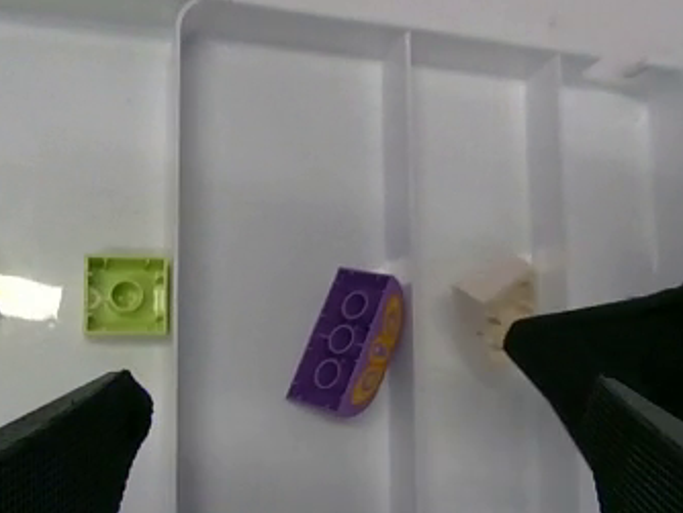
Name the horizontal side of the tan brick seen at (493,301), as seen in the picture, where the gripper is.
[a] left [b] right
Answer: a
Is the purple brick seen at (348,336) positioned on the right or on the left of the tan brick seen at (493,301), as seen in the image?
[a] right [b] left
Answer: b
